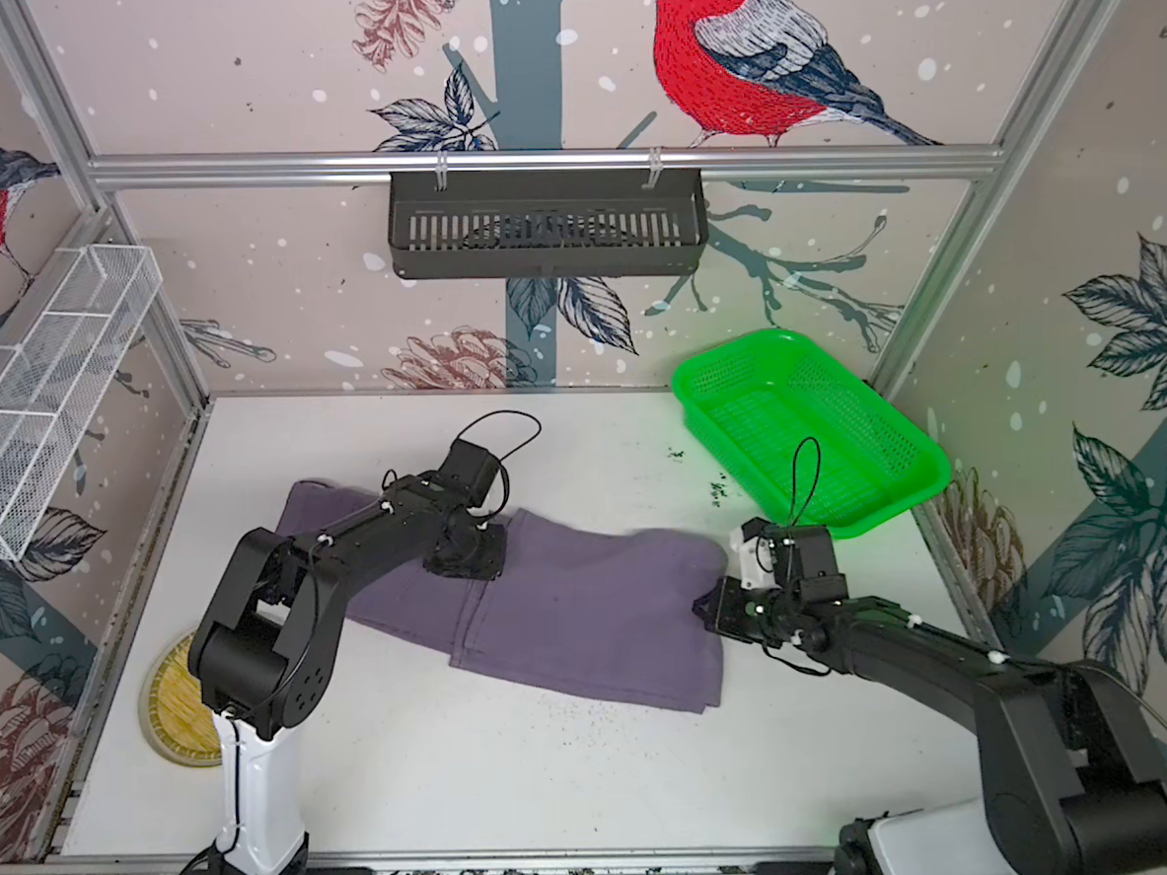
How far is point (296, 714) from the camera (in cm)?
54.1
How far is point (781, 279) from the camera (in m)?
1.137
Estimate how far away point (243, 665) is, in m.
0.525
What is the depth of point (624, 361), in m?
1.264
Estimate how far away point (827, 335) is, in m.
1.212
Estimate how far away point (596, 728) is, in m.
0.871
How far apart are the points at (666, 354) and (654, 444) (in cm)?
17.3
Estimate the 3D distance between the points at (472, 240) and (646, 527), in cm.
51.0
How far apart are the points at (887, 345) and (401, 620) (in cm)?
92.1
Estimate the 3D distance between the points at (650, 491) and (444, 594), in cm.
36.2
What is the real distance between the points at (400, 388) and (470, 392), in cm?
12.7
